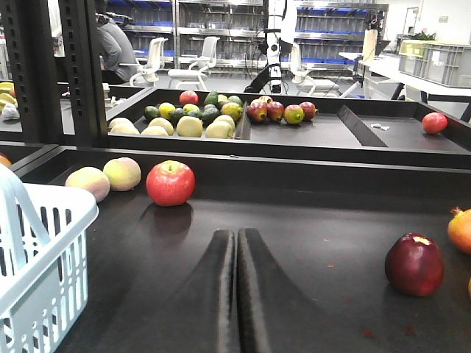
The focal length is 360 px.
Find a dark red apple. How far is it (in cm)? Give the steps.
Pixel: (414, 266)
Edge pixels: (414, 233), (414, 295)
Apparent size = 295 - 233 = 62 px
Actual size ~ 8.4 cm
Depth = focal length * actual size / apparent size = 360 * 8.4 / 62 = 48.8 cm
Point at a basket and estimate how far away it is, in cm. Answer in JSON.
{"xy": [45, 248], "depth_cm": 34.6}
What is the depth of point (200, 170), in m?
0.850
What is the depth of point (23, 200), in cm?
31.2
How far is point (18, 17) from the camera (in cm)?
79.5
